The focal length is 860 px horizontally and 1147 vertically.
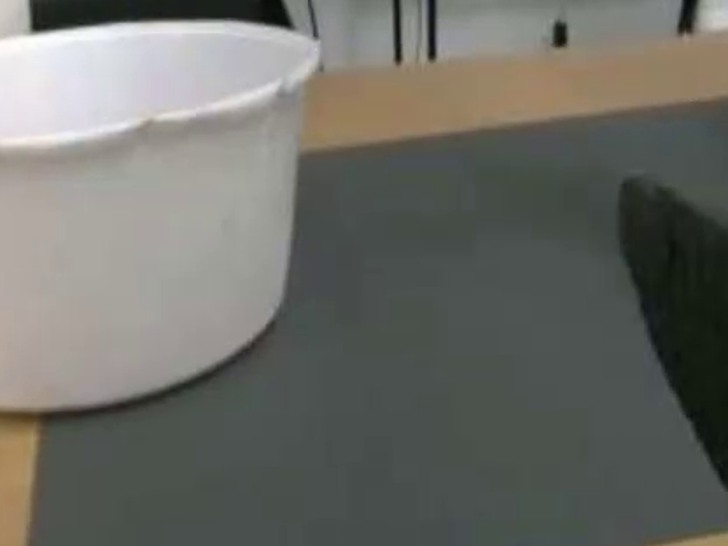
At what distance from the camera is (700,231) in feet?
0.38

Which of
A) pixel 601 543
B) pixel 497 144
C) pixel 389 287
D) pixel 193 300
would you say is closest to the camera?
pixel 601 543

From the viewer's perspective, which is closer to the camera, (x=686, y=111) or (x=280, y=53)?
(x=280, y=53)

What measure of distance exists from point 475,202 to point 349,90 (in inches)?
11.52

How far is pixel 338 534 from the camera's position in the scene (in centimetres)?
28.7

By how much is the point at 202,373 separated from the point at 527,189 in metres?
0.26

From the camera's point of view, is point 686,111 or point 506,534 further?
point 686,111

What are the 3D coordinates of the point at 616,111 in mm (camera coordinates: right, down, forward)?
(194, -97, 703)

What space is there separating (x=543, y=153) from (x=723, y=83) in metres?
0.25

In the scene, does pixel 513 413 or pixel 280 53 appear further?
pixel 280 53

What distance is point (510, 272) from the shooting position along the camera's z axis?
451mm

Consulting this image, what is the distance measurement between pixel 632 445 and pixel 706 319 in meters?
0.23

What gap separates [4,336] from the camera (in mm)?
316

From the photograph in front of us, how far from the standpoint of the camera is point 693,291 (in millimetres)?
116

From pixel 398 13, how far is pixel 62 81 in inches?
97.13

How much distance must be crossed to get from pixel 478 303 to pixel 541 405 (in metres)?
0.08

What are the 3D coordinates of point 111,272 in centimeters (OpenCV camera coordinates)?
(-9.7, 0.0, 31.4)

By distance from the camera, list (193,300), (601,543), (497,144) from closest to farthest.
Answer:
(601,543) → (193,300) → (497,144)

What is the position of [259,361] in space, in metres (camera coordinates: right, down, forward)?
(-0.047, 0.029, 0.376)

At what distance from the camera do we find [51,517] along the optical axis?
0.947ft

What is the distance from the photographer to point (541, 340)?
1.289 ft

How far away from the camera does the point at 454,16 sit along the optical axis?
3.18 metres

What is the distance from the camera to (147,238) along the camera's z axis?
0.32m
